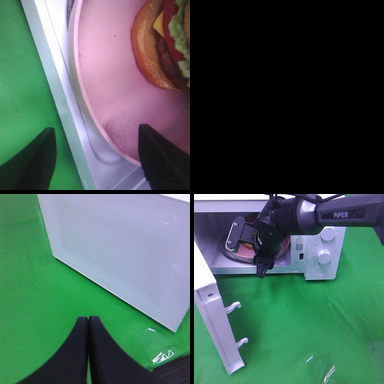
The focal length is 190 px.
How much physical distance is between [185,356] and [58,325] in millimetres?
237

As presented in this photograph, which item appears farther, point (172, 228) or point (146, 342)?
point (146, 342)

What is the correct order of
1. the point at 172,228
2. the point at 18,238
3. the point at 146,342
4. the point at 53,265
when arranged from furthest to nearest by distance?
the point at 18,238 → the point at 53,265 → the point at 146,342 → the point at 172,228

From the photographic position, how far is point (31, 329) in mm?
396

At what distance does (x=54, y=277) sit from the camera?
482 millimetres

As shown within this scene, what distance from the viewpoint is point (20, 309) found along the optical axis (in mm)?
428

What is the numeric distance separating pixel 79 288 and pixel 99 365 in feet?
1.277

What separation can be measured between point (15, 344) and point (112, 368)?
358 millimetres

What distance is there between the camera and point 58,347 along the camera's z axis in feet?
1.213

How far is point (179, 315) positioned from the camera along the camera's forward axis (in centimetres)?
33.0

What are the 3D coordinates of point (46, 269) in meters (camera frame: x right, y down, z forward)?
(-0.126, -0.050, 0.501)

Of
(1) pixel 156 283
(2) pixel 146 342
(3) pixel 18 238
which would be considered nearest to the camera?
(1) pixel 156 283

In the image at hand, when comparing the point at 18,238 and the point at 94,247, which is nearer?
the point at 94,247

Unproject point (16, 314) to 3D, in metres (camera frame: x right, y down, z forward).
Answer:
(-0.168, 0.056, 0.420)

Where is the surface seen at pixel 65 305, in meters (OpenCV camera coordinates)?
(-0.065, 0.036, 0.429)

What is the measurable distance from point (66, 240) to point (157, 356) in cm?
29.4

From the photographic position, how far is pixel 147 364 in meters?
0.344

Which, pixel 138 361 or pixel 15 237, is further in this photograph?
pixel 15 237

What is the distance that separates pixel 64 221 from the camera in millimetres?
389

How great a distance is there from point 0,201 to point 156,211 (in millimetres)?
729

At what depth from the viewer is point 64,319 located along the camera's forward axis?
0.406m

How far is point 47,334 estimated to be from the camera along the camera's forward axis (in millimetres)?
387

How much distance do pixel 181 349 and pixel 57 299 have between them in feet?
0.866
